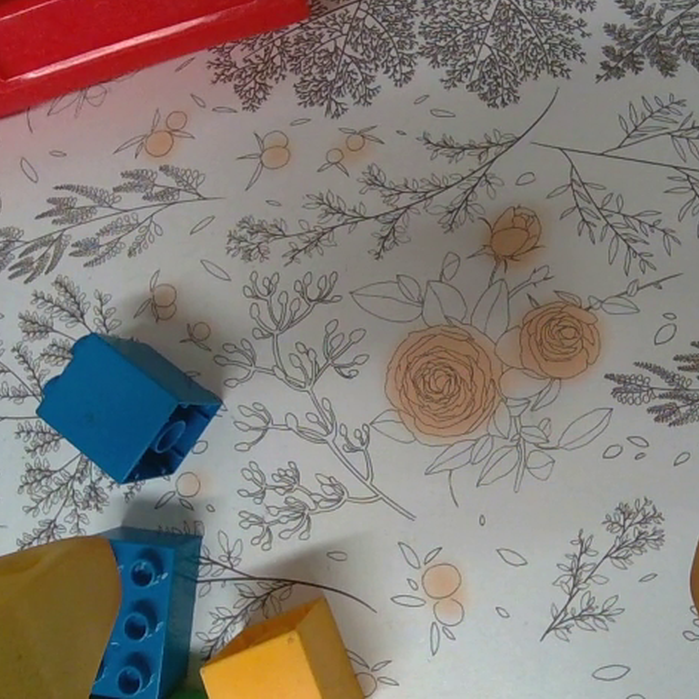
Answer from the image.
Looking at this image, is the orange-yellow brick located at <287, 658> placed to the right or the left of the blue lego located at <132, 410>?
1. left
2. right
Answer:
2.
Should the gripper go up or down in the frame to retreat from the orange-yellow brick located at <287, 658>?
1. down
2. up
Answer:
2.
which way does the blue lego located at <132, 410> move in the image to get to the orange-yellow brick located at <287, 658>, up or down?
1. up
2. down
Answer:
2.
